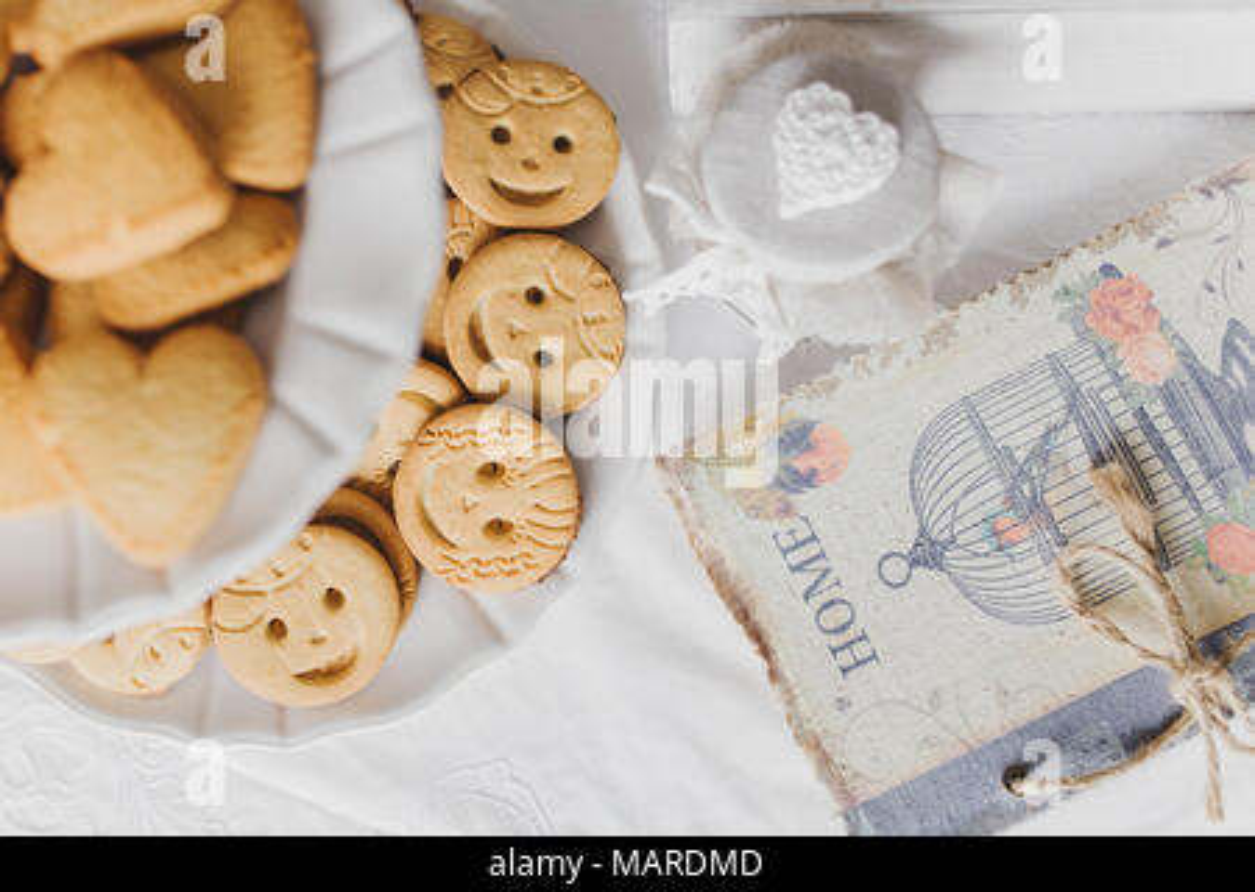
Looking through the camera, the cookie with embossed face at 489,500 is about 55.5 cm away.
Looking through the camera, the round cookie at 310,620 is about 56.0 cm away.
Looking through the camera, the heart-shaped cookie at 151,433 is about 41.4 cm away.
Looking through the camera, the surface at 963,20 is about 58.2 cm away.
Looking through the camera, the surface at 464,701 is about 62.2 cm away.
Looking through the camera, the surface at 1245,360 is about 58.5 cm away.
